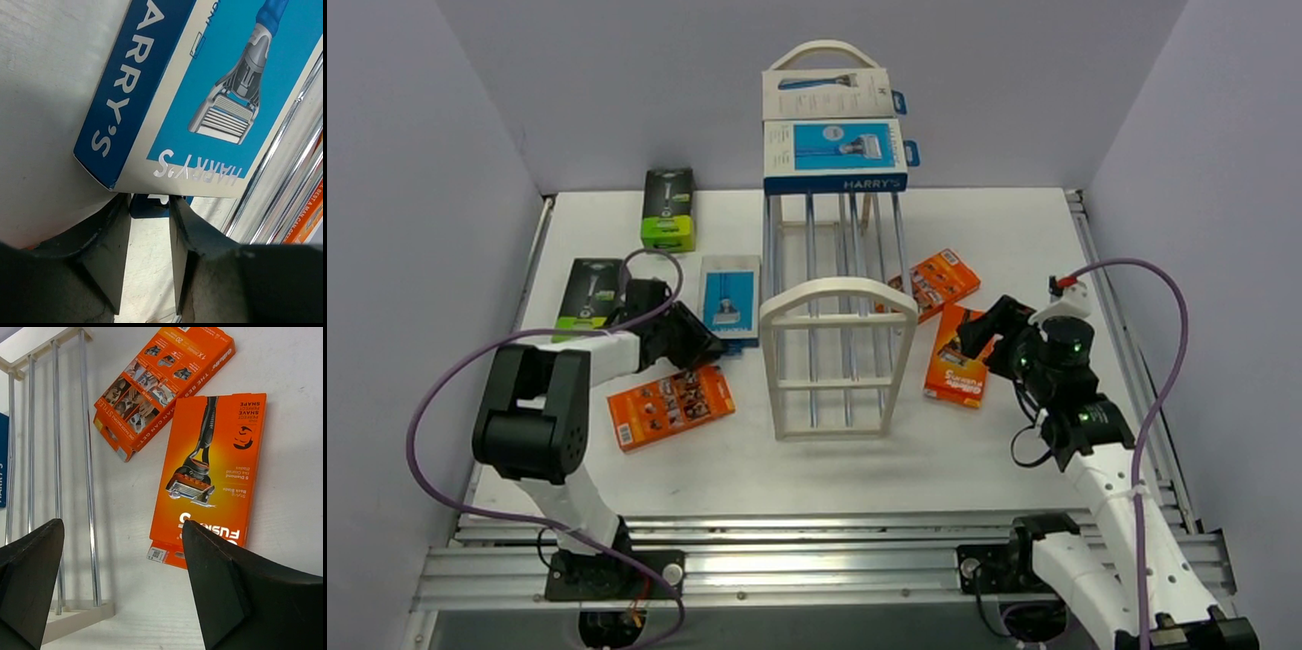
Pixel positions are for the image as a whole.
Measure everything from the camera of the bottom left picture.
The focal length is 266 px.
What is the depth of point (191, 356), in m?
0.320
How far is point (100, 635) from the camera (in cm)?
33.6
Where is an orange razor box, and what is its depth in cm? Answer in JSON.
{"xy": [212, 475], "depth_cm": 27.9}
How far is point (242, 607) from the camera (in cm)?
7.5
